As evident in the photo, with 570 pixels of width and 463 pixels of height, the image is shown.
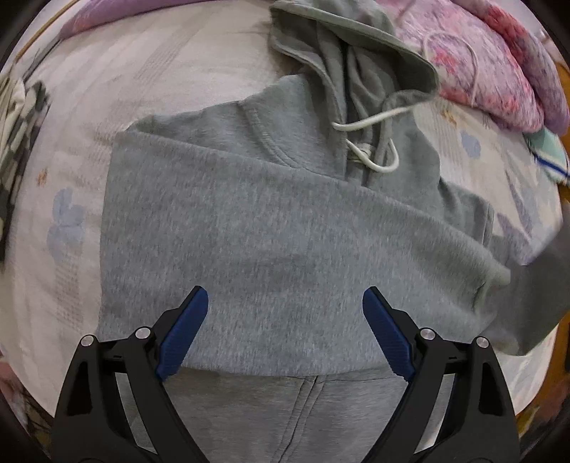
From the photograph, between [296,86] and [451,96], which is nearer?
[296,86]

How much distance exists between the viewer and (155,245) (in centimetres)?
15.8

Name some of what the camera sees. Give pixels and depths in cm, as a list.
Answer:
- grey hoodie [285, 232]: 17.5 cm
- bedsheet [178, 64]: 19.8 cm

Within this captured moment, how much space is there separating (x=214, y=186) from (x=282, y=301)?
108mm

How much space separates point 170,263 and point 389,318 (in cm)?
15.8

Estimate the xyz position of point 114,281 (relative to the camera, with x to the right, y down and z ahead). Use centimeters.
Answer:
(-15.4, 4.7, 14.6)

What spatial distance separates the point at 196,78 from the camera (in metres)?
0.196

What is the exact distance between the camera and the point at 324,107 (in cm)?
20.1

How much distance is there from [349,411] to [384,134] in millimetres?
272

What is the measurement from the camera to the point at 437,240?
0.195 meters

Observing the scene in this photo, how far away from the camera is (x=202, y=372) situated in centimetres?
14.5

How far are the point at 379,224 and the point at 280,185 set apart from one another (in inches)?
3.80

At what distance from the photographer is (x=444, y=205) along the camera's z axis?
20.8cm

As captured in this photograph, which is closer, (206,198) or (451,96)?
(206,198)

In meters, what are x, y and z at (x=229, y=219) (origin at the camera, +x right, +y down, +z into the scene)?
(-0.046, -0.008, 0.170)

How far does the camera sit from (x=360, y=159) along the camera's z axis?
0.633 ft

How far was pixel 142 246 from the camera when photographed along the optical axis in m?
0.156

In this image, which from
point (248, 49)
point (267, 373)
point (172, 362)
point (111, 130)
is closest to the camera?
point (172, 362)
